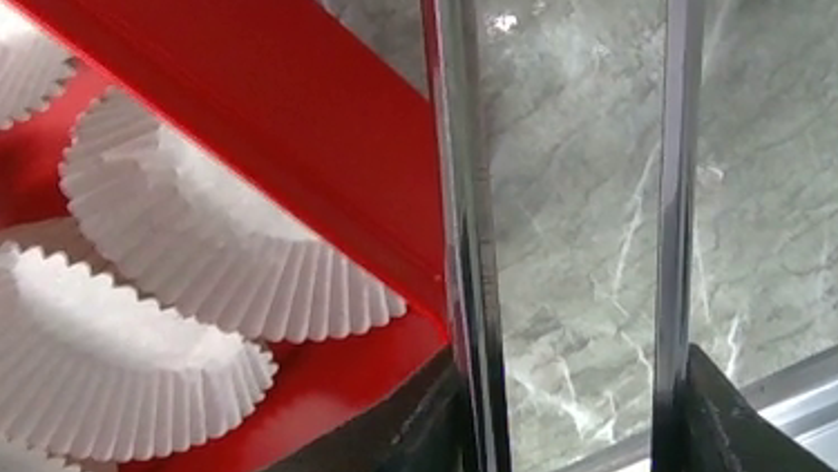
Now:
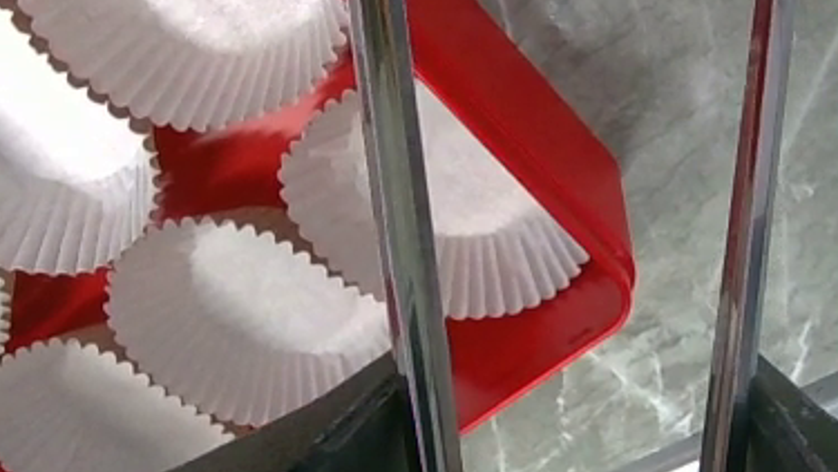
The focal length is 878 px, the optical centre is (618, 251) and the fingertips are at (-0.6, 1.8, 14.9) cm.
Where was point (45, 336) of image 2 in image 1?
out of view
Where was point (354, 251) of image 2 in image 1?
[177, 266]
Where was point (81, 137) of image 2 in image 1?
out of view
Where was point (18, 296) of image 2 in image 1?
out of view
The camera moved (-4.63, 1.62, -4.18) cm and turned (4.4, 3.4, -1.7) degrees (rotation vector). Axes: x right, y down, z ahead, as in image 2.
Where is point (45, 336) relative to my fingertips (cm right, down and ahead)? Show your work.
Match in image 1: out of view, so can't triangulate
Depth by eye ≈ 26.2 cm
Right of the camera ≈ -17.3 cm
Down from the camera ≈ 2.6 cm
From the fingertips = (right, down, depth) - fingertips = (-17.3, 2.6, 26.2) - (-0.6, 1.8, 14.9) = (-16.7, 0.8, 11.3) cm
Between the fingers? no
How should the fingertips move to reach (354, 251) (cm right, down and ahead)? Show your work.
Match in image 1: (177, 266)
Lens distortion: small
Corrected for the turn = (177, 266) rotated by (-4.4, -3.4, 1.7) degrees = (107, 321)
Disparity in x = 107 - 354 = -247 px
Pixels from centre = 107 - 618 = -511 px
Depth = (focal length × move right - pixels from centre × move ahead) / disparity = (878 × (-4.63) - (-511) × (-4.18)) / (-247) = (-4065.14 - 2135.98) / (-247) = -6201.12 / (-247) = 25.1 cm
Right of the camera = (x - centre x) × depth / focal length = (354 - 618) × 25.1 / 878 = -7.5 cm
Down from the camera = (y - centre y) × depth / focal length = (251 - 251) × 25.1 / 878 = 0.0 cm
From the fingertips = (right, down, depth) - fingertips = (-7.5, 0.0, 25.1) - (-0.6, 1.8, 14.9) = (-6.9, -1.8, 10.2) cm
Between the fingers? no
